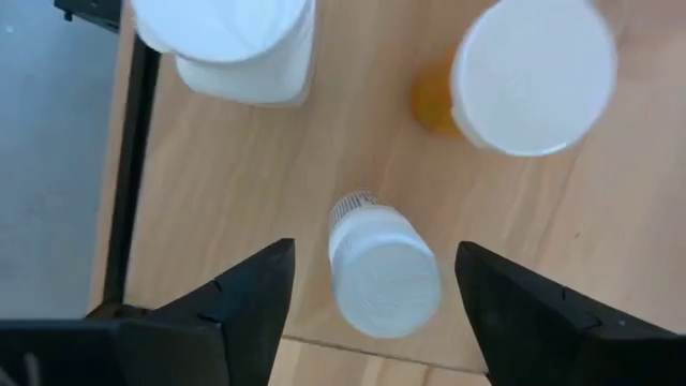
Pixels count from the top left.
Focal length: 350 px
(1) lateral delta fingertips to the larger white bottle seen at (232, 48)
a) 3.7 cm to the left
b) 3.7 cm to the right
Solution: a
(2) Work out how much the end effector should move sideways and vertically to point at the small white bottle seen at (383, 276). Report lengths in centimetres.
Solution: 0.2 cm to the right, 0.5 cm down
(3) Give the depth of the small white bottle seen at (383, 276) relative to the camera.
a) 5.5 cm
b) 10.8 cm
c) 21.2 cm
Solution: b
(4) How much should the hand move up or down, in its own frame, to line up with the larger white bottle seen at (232, 48)?
a) 6.0 cm up
b) 6.0 cm down
Solution: a
